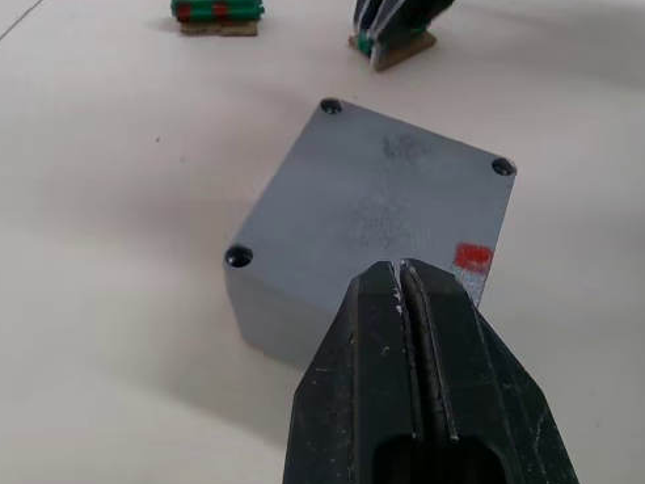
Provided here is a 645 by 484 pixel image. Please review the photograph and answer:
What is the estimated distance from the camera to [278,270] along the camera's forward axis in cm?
14.6

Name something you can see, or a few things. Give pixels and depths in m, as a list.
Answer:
- box [272,306]: 0.152 m

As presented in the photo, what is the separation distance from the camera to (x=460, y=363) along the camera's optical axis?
6.3 centimetres

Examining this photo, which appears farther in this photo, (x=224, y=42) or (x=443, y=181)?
(x=224, y=42)

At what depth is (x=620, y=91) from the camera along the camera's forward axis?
0.276 m

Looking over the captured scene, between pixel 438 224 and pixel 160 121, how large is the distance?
15.4 centimetres

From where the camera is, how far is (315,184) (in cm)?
16.2

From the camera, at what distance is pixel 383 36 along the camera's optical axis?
0.158m

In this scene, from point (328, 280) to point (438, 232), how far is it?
0.117 feet

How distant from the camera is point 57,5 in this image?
0.962ft

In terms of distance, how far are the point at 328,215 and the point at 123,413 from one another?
93 millimetres

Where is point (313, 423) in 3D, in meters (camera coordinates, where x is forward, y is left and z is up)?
(0.060, 0.001, -0.021)

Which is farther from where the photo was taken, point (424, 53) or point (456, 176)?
point (424, 53)

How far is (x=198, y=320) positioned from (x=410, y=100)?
153mm

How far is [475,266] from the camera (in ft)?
0.489

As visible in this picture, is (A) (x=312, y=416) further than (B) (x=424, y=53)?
No

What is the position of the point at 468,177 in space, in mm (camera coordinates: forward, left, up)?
(165, -47, 21)

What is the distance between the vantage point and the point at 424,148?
0.564 ft
